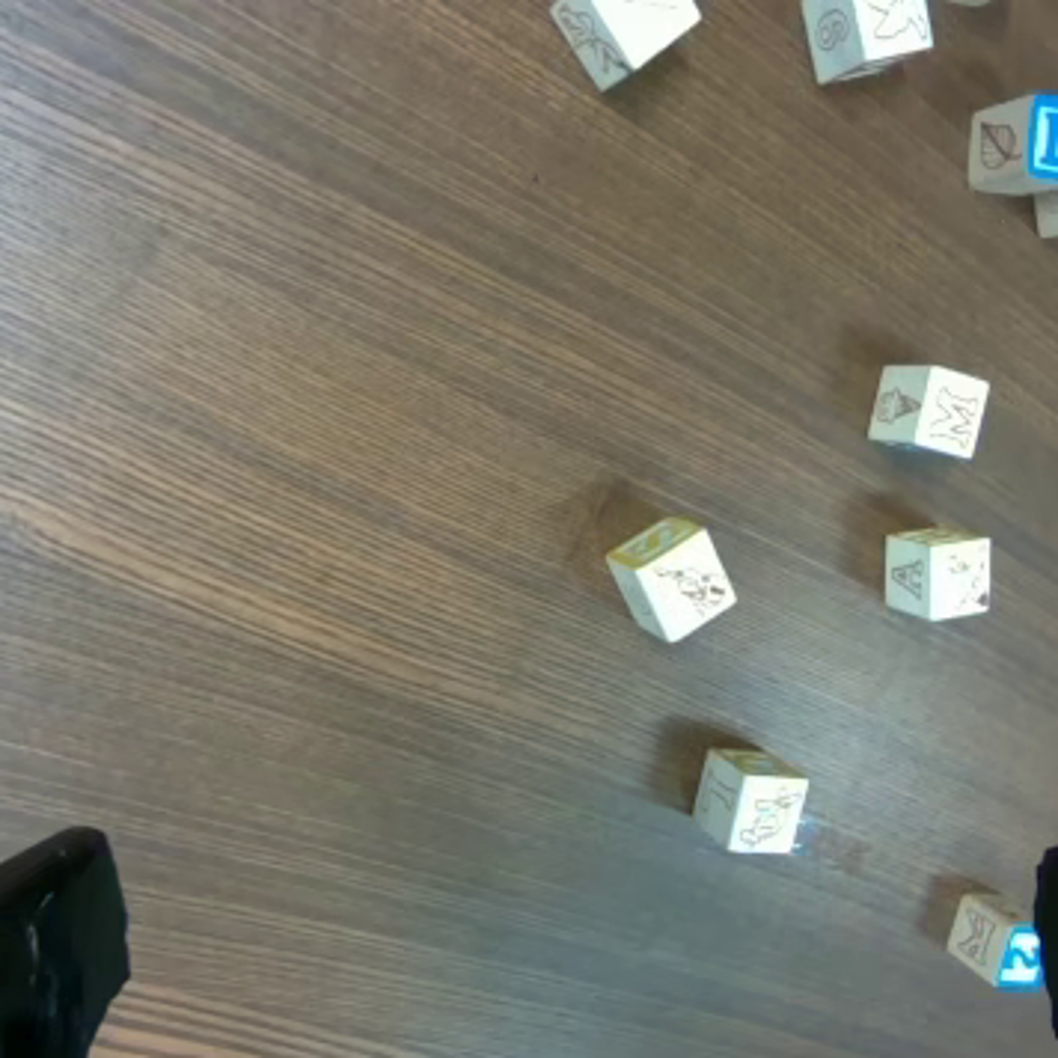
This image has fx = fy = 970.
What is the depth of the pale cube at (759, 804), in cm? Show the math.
Actual size ≈ 3.9 cm
Opposite edges: (699, 791), (800, 813)
Apparent size = sqrt((800 - 699)^2 + (813 - 791)^2) = 103 px
Distance from the camera = focal length * actual size / apparent size = 970 * 3.9 / 103 = 36.7 cm
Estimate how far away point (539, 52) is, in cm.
31.4
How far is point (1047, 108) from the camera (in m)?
0.36
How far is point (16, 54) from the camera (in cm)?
26.0
